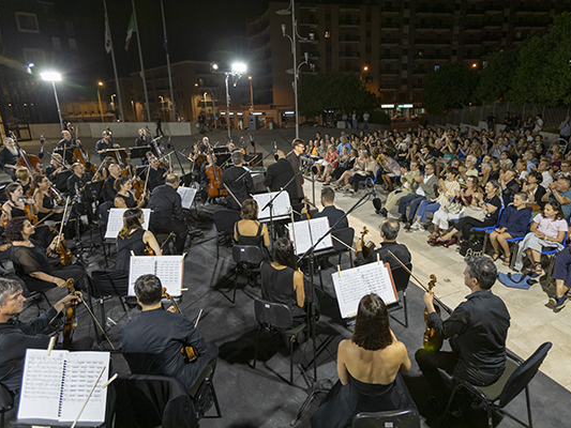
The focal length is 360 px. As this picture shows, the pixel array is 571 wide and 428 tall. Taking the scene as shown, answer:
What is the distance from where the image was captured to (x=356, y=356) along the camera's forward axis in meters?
2.33

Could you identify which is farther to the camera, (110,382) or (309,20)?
(309,20)

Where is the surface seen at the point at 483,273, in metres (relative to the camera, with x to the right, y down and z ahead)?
(1.56, 0.47, 2.72)

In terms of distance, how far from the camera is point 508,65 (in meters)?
19.3

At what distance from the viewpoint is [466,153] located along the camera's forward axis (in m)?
10.7

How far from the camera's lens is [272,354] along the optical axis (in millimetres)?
4051

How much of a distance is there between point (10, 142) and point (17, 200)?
5.60m

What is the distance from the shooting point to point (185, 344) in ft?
9.64

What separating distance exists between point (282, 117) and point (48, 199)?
40.1 metres

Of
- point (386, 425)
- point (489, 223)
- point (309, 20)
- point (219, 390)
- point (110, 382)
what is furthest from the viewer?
point (309, 20)

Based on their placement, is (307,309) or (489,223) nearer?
(307,309)

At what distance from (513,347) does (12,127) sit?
26.4 meters

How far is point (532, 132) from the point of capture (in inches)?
534

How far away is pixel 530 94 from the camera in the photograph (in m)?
15.2

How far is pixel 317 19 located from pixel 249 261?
44.9 meters

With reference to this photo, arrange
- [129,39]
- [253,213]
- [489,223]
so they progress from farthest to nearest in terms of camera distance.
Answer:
[129,39]
[489,223]
[253,213]

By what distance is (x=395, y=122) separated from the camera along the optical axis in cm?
4154

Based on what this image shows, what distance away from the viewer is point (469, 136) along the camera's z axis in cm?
1352

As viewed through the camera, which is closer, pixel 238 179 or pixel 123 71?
pixel 238 179

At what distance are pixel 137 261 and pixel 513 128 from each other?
58.4 ft

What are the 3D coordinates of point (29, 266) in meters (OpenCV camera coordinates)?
(-2.92, 0.61, 4.47)

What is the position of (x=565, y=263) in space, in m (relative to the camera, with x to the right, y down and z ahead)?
(3.67, 0.65, 4.44)

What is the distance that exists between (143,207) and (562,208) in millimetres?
7418
